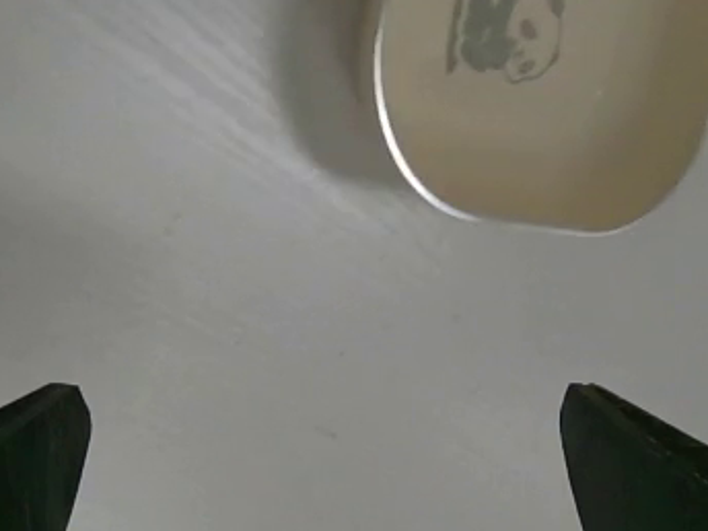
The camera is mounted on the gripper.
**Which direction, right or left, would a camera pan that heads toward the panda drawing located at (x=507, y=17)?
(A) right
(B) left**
A

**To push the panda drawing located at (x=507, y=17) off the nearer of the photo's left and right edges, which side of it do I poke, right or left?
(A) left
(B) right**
A

